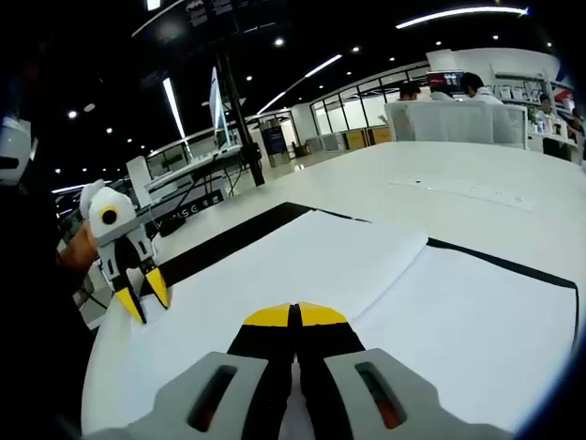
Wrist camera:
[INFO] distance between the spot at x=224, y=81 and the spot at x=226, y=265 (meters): 0.645
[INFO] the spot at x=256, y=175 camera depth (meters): 0.687
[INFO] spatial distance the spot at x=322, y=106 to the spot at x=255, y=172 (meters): 5.570
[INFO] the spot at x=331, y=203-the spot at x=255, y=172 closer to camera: spot at x=331, y=203
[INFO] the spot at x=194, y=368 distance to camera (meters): 0.046
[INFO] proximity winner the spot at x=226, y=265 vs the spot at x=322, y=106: spot at x=226, y=265
